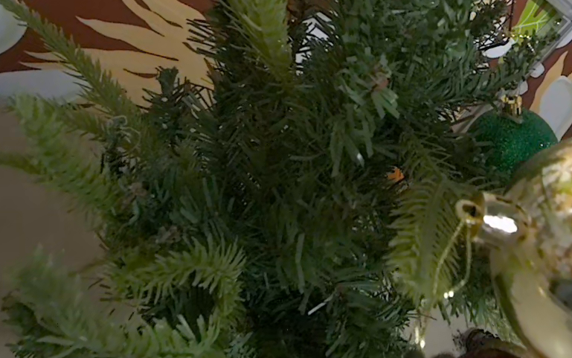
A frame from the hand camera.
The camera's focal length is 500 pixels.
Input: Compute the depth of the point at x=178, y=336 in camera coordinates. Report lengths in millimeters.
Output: Somewhere near 196 mm.
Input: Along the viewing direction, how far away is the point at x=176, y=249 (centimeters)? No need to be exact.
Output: Roughly 20 cm from the viewpoint.
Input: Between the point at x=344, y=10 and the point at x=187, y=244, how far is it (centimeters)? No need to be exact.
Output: That's roughly 10 cm.
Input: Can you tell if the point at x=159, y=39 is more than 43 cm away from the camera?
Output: yes
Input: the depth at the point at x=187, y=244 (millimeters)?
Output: Roughly 195 mm.
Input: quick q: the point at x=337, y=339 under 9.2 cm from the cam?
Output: no
